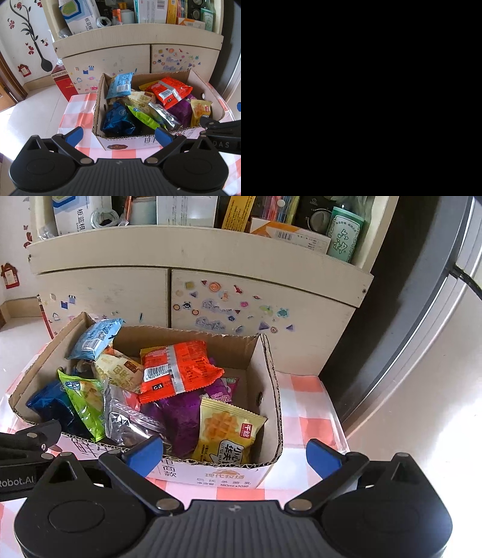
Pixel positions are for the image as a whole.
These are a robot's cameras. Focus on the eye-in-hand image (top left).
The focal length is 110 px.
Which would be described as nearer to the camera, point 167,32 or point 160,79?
point 167,32

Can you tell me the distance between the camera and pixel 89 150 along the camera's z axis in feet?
0.822

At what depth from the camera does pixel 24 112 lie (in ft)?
2.639

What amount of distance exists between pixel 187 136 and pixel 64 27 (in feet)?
1.439

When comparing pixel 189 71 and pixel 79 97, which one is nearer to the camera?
pixel 189 71

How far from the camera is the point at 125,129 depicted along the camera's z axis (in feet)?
0.733

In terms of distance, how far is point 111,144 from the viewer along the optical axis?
211 millimetres

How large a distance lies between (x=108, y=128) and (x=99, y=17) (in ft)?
0.909

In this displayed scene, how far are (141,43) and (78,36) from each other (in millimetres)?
170

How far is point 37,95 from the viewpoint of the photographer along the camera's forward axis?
0.918 metres

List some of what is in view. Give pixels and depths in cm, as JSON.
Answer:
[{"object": "red carton", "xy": [65, 84], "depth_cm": 59.4}, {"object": "orange packet", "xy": [169, 91], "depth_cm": 24.6}, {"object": "cream cabinet", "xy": [120, 57], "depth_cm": 29.9}, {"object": "cardboard box", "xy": [209, 90], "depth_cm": 22.4}]

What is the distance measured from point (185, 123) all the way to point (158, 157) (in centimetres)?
21.0

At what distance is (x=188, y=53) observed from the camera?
273mm

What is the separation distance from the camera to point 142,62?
0.310m

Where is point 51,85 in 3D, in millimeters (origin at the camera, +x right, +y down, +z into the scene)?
(-684, -160, 981)

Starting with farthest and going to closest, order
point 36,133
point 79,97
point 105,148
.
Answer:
point 36,133 → point 79,97 → point 105,148

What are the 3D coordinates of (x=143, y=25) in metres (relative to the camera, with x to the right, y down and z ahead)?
(0.059, -0.187, 0.226)

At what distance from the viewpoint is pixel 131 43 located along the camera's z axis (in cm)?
26.7
